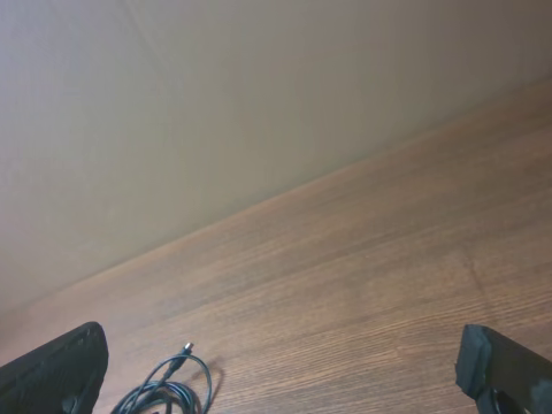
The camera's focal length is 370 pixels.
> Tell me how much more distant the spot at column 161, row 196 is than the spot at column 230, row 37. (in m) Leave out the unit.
0.139
